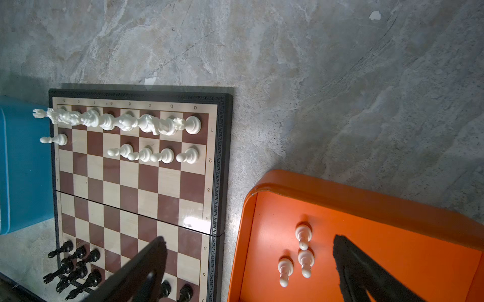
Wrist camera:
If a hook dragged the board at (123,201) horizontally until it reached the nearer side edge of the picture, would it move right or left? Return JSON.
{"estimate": "left"}
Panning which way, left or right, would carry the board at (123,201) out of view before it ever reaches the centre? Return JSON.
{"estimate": "right"}
